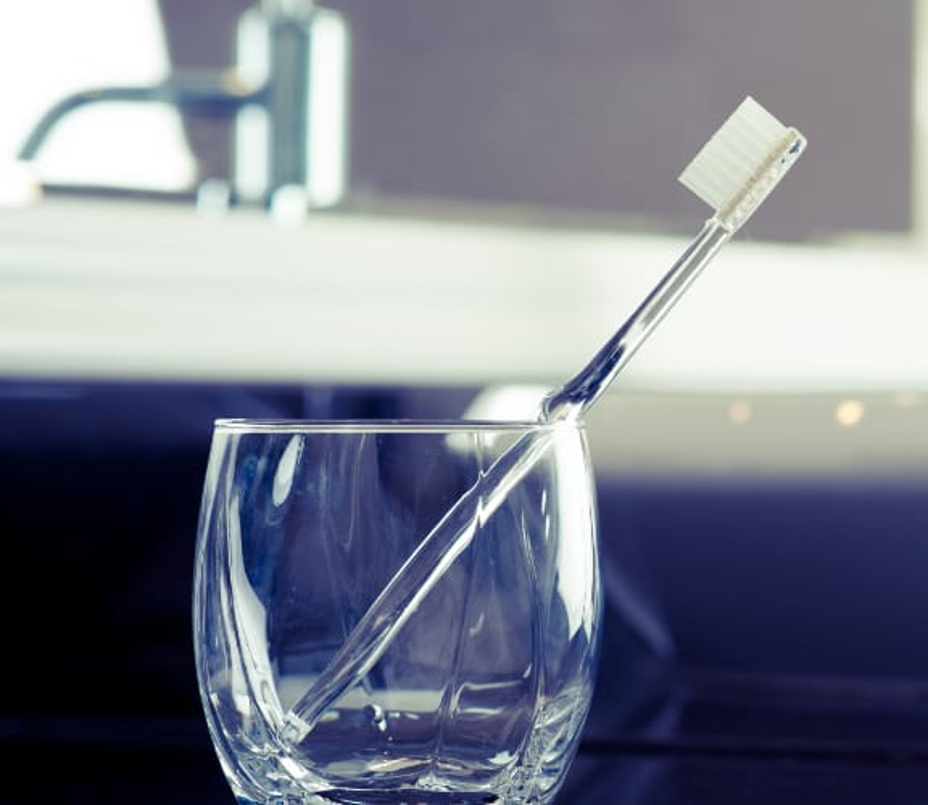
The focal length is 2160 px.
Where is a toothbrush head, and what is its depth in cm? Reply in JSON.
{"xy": [743, 163], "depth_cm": 47.9}
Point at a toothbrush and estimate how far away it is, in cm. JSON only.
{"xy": [732, 203], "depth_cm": 48.0}
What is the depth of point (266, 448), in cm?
46.2
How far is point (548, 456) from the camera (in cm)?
46.3
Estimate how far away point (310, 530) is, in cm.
45.6
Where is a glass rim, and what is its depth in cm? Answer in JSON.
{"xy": [387, 424], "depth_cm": 45.7}
